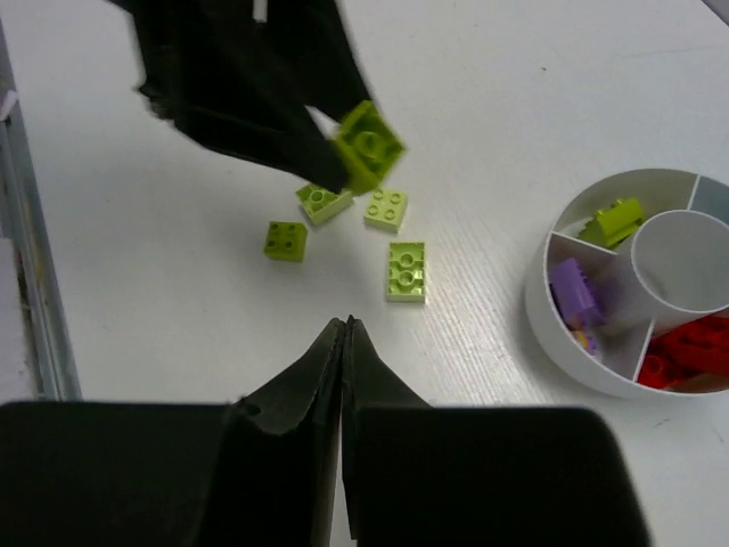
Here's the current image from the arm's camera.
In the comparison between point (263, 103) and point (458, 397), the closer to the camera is point (263, 103).
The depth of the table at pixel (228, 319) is 40.7 centimeters.
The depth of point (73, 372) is 41.5 centimeters.
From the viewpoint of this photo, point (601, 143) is 40.5 centimeters away.
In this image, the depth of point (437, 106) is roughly 44.2 centimeters.
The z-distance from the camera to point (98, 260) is 44.6 centimeters.
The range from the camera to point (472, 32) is 46.3 centimeters.
